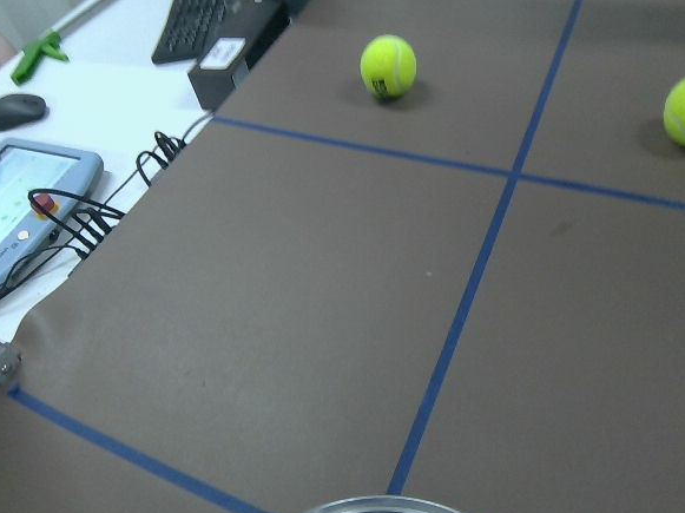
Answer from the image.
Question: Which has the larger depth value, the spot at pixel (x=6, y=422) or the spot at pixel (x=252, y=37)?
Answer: the spot at pixel (x=252, y=37)

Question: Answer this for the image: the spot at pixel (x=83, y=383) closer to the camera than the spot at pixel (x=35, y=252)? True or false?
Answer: true

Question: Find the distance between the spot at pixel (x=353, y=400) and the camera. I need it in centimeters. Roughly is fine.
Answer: The spot at pixel (x=353, y=400) sits about 44 cm away.

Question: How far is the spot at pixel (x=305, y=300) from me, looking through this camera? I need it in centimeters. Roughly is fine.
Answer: Roughly 51 cm from the viewpoint.

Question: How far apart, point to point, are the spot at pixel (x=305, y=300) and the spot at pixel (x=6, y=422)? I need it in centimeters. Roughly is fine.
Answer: Close to 28 cm.

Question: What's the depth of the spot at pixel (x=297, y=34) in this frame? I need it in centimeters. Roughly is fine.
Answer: I'd estimate 80 cm.

